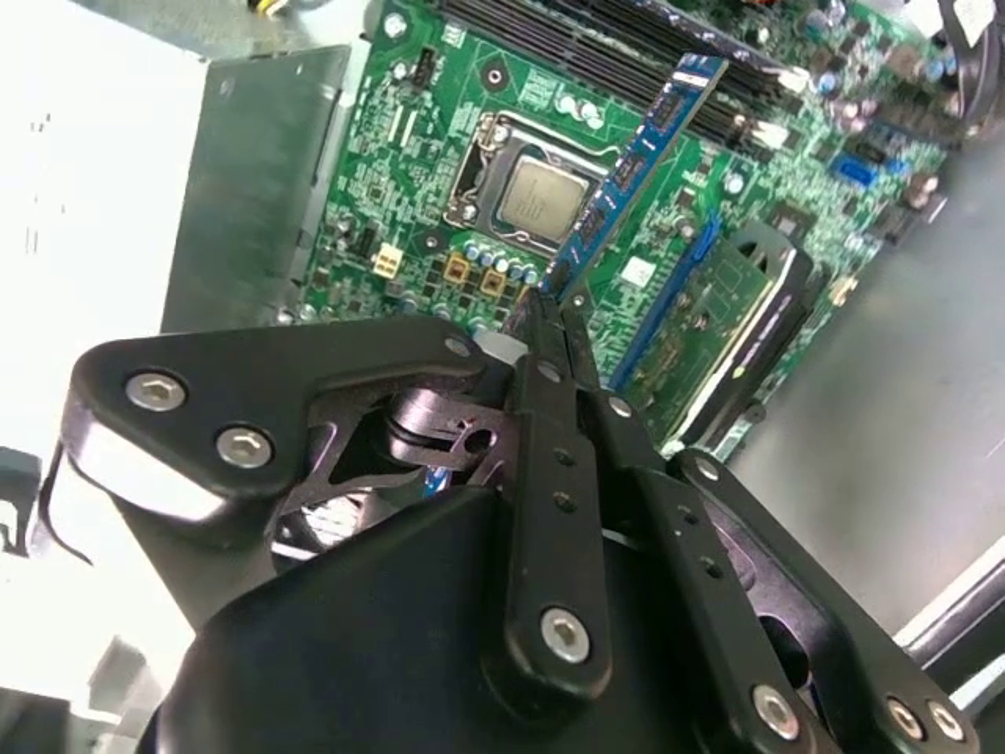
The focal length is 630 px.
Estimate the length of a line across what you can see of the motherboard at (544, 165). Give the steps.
Physical size ≈ 24.4 cm
Edge pixels: (353, 111), (870, 259)
Size in pixels = √((870 − 353)² + (259 − 111)²) = 538 px
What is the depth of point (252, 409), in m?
0.079
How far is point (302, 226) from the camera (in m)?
0.285
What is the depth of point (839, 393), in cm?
28.8
